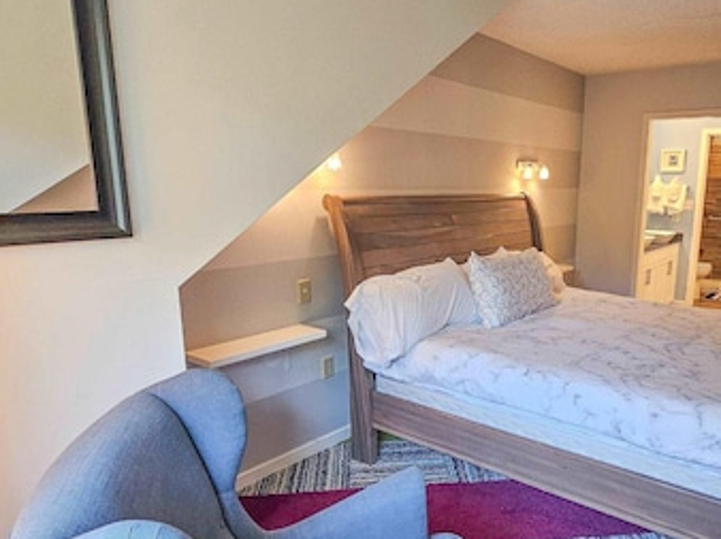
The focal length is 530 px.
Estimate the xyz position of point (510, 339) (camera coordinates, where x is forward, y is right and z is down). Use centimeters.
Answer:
(252, 77, 35)

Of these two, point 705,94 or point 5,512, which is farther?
point 705,94

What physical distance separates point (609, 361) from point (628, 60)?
3012 mm

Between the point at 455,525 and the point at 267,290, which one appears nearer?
the point at 455,525

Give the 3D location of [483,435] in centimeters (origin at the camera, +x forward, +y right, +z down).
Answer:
(236, 59, 77)

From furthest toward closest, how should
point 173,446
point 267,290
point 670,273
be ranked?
point 670,273 → point 267,290 → point 173,446

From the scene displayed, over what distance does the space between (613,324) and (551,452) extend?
956 mm

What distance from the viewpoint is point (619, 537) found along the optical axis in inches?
79.6

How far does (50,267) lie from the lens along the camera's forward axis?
140 cm

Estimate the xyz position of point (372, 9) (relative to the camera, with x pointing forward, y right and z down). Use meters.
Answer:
(1.92, 0.07, -0.93)

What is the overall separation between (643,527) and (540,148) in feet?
10.1

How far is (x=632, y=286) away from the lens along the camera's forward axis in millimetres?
4596

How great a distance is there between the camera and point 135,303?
1.53 meters

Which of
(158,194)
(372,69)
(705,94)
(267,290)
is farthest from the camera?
(705,94)

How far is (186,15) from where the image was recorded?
5.01ft

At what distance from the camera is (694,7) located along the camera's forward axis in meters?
2.68

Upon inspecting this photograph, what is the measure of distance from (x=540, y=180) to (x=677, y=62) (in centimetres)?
145

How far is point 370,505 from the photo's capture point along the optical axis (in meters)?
1.45

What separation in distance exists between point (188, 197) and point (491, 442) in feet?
5.39

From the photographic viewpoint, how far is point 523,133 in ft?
13.2

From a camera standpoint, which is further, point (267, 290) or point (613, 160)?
point (613, 160)

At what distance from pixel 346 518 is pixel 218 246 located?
0.86 m

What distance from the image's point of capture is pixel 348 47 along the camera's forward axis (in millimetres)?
1859
